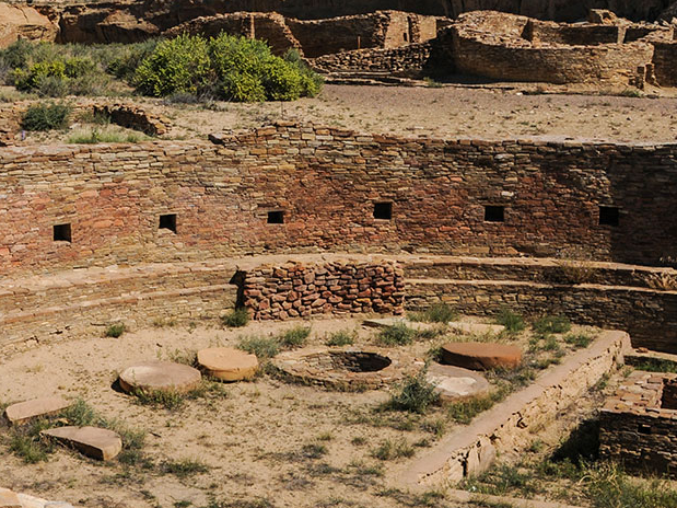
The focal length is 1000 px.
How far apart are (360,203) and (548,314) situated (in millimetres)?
3369

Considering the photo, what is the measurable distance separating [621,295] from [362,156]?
14.5 ft

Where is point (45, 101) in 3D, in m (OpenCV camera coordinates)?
(-5.78, -3.01, 19.34)

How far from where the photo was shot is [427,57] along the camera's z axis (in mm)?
24806

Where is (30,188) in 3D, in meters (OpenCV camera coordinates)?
(-4.39, -0.93, 13.95)

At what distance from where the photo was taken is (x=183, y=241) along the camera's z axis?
1545 centimetres

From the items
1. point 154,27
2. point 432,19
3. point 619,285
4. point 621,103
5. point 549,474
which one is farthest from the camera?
point 154,27

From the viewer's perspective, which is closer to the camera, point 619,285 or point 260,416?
point 260,416

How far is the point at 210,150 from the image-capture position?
607 inches

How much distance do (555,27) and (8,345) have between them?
18.2 metres

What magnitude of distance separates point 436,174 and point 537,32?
1191 cm

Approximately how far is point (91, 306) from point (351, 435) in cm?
478

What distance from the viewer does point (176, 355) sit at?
43.8ft

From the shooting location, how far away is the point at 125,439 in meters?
10.6

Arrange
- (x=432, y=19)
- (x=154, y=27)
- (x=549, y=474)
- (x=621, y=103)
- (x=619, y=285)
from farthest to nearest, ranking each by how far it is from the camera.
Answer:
(x=154, y=27)
(x=432, y=19)
(x=621, y=103)
(x=619, y=285)
(x=549, y=474)

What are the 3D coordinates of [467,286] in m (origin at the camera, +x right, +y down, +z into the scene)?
(1.98, 0.50, 15.64)

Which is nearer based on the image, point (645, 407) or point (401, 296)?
point (645, 407)

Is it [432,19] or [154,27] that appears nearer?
[432,19]

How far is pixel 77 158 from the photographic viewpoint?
47.1 ft

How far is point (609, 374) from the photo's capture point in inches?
549

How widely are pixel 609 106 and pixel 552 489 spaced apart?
11449 mm

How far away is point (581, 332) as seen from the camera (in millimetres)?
14849

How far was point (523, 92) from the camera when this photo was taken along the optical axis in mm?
21675
